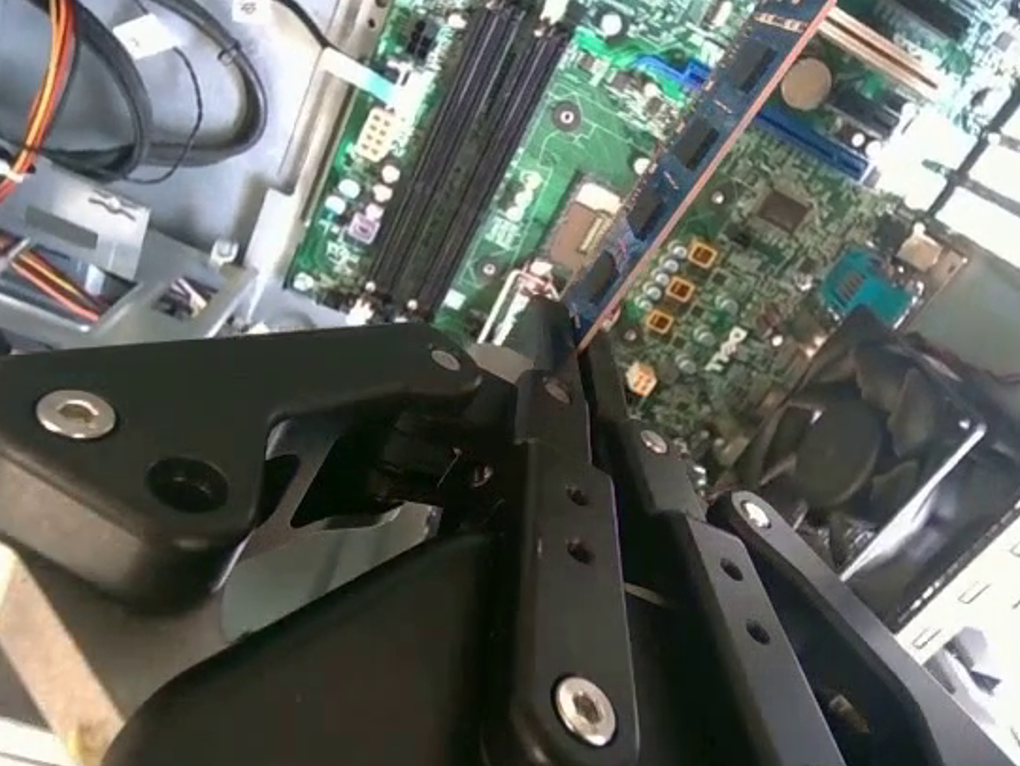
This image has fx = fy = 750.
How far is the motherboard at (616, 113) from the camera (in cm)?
30.9
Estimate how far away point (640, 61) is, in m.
0.30
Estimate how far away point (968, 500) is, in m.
0.23
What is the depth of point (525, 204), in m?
0.33
